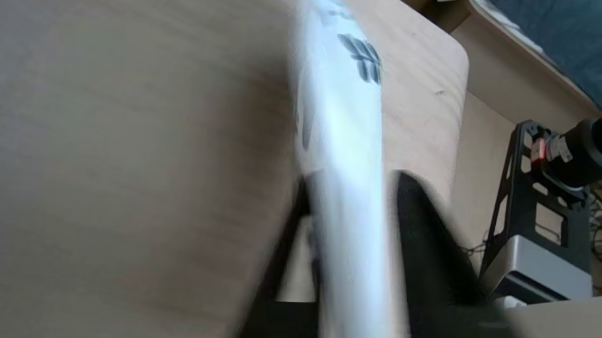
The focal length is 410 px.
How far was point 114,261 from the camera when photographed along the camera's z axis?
0.18m

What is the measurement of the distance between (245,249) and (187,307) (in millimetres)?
39

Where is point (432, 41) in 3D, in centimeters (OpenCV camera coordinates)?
(10.8, -10.4, 33.2)

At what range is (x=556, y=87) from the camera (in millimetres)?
1356

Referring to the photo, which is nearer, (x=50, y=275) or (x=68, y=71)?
(x=50, y=275)

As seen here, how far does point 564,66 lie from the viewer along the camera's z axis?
123.4 centimetres

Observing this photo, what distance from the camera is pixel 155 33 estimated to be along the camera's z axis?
234mm

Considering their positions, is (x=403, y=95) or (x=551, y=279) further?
(x=551, y=279)

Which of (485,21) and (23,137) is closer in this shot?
(23,137)

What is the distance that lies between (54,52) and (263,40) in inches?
4.45

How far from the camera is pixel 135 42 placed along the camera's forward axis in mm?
227

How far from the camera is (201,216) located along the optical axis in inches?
7.95

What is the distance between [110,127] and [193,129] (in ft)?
0.13

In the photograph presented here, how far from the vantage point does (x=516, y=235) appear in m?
0.50

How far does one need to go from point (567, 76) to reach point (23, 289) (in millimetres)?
1505

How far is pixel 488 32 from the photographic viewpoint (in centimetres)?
127.7

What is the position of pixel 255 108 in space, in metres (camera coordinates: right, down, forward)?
(-0.026, -0.034, 0.239)

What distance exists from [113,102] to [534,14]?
1.27 meters

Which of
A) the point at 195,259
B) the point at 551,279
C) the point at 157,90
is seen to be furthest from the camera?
the point at 551,279

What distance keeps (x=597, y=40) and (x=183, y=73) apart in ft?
4.35

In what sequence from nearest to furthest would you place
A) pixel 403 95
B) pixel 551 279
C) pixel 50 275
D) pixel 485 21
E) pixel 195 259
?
pixel 50 275, pixel 195 259, pixel 403 95, pixel 551 279, pixel 485 21

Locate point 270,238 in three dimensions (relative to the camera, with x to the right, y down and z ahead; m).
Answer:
(-0.016, 0.036, 0.211)

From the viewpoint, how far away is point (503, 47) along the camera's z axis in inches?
51.28
